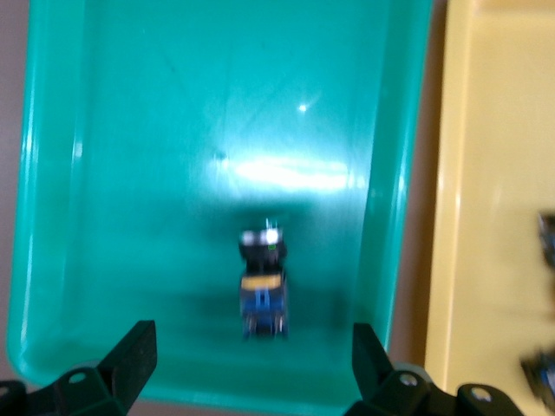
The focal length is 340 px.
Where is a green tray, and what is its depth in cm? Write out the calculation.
Position in the image: (187, 121)
Edge pixels: (19, 184), (404, 210)
Apparent size = √((404 − 19)² + (210 − 184)²) = 386 px
True size ≈ 24.9 cm
Depth = focal length × true size ÷ apparent size = 340 × 24.9 ÷ 386 = 21.9 cm
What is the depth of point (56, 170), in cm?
23.2
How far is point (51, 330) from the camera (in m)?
0.238
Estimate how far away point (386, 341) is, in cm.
21.6
